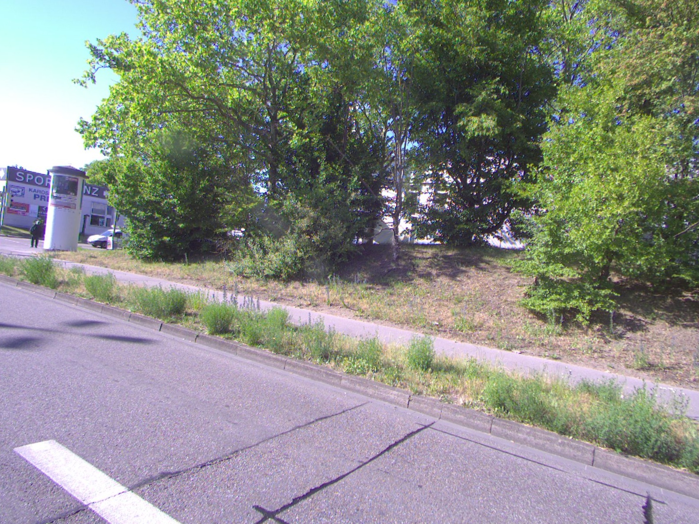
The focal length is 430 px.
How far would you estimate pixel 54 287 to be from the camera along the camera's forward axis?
1071cm

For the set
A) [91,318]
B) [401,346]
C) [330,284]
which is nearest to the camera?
[401,346]

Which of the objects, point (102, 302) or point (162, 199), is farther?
point (162, 199)

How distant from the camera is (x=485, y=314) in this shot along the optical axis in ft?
34.3

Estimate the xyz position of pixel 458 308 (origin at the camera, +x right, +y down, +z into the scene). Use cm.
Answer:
(280, 114, 1092)

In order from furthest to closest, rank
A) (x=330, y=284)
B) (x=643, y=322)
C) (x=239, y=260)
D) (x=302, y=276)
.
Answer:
(x=239, y=260)
(x=302, y=276)
(x=330, y=284)
(x=643, y=322)

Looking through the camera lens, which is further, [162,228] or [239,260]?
[162,228]

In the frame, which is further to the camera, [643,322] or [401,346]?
[643,322]

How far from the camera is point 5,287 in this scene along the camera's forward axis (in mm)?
11071

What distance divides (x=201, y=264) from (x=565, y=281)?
499 inches

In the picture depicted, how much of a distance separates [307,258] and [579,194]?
802 centimetres

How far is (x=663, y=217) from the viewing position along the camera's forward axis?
28.6ft

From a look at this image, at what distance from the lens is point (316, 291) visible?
12.9 meters

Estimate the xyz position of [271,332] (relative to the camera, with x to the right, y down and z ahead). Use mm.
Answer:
(-1248, 1096, 6960)

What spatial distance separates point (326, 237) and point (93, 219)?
59655 millimetres

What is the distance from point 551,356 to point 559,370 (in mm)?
1027

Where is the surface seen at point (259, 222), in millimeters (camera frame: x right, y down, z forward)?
(-3677, -1544, 17916)

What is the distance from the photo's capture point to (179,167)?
56.0 feet

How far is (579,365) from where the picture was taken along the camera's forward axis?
7888 mm

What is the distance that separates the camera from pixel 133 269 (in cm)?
1635

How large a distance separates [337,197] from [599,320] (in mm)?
9483

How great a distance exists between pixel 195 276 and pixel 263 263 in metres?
2.45

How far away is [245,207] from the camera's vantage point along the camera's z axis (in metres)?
14.4
